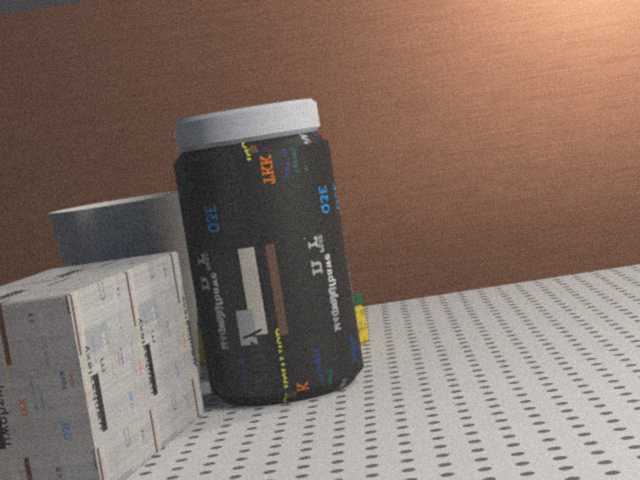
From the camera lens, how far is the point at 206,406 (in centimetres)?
60.4

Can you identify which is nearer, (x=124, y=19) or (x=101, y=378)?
(x=101, y=378)

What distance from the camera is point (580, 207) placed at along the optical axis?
3.707ft

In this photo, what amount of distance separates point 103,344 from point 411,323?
297mm

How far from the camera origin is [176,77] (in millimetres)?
1130

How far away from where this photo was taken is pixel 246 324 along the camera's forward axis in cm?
57.5

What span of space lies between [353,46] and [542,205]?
215 mm

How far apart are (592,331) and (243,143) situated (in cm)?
20.1

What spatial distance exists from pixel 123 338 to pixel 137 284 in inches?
1.20

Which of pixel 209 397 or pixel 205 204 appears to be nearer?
pixel 205 204

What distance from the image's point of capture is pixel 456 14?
111.8cm

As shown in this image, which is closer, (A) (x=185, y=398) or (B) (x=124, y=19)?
(A) (x=185, y=398)

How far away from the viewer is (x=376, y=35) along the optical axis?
3.680 ft

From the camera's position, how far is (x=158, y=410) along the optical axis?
0.532 meters

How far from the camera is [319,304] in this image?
57.9 centimetres

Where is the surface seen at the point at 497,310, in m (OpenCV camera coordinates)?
(0.102, 0.041, 0.748)

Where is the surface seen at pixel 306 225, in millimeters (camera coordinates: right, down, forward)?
(-6, -6, 576)
